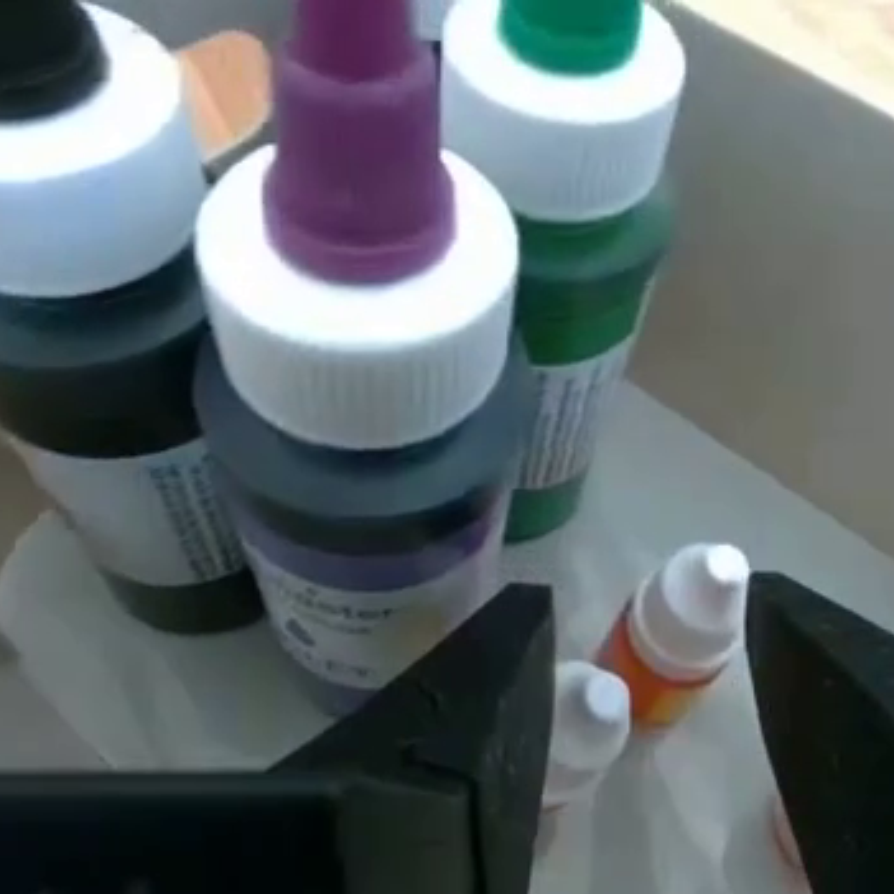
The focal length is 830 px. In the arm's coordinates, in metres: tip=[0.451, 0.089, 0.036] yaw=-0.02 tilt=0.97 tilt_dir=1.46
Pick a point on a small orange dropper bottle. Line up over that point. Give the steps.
Small orange dropper bottle: pixel (676, 632)
Spot straight below the gripper: (623, 660)
Offset right in the image: about 0.006 m
Offset up in the image: about 0.001 m
Image right, in the arm's axes = (cos(yaw), sin(yaw)) = (cos(-0.02), sin(-0.02)) = (1.000, -0.020)
Image up, in the arm's axes = (-sin(yaw), cos(yaw)) = (0.020, 1.000)
Move = offset right * image right + offset up * image up = 0.006 * (1.000, -0.020) + 0.001 * (0.020, 1.000) = (0.006, 0.001) m
Goal = tip + move = (0.451, 0.089) + (0.006, 0.001) = (0.457, 0.090) m
Length of the move = sqrt(0.006^2 + 0.001^2) = 0.006 m
Lined up before the move (within 0.02 m)? 0.006 < 0.02, so yes
